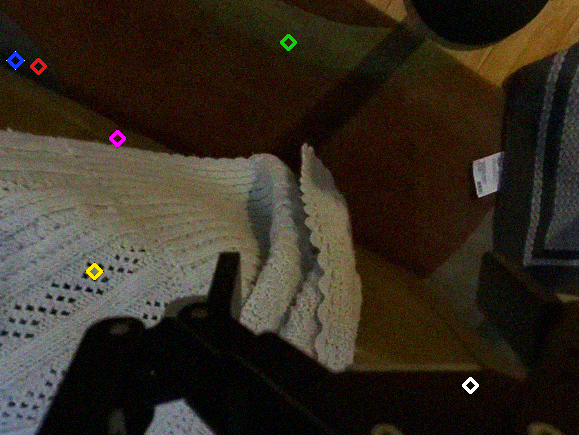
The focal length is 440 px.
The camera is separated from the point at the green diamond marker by one hundred four centimetres.
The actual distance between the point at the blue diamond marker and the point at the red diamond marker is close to five centimetres.
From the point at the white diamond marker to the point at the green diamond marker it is one hundred five centimetres.
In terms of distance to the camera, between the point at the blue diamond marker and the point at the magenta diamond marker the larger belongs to the point at the blue diamond marker.
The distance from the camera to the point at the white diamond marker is nine centimetres.
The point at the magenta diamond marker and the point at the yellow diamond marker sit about fifty-one centimetres from each other.
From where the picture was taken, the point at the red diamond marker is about one hundred two centimetres away.
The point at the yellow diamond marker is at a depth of thirty-six centimetres.
